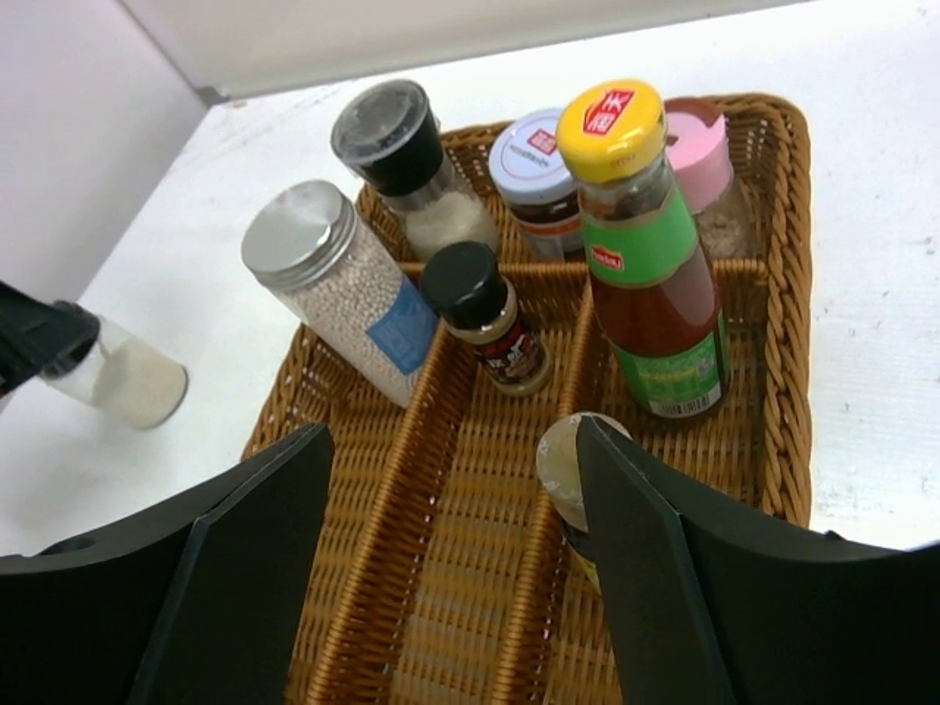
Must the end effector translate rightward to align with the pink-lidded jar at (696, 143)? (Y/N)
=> Y
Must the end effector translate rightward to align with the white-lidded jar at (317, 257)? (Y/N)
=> N
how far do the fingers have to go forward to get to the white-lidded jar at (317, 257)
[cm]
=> Looks like 12.4 centimetres.
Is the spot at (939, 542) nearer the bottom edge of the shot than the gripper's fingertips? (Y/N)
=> Y.
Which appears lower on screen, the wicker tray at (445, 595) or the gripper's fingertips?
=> In the image, the wicker tray at (445, 595) appears lower than the gripper's fingertips.
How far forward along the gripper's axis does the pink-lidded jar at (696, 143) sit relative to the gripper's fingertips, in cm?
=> 16.1 centimetres from the fingertips.
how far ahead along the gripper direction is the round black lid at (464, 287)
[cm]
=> Looks like 12.0 centimetres.
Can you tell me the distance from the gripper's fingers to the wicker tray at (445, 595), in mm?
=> About 196 millimetres.
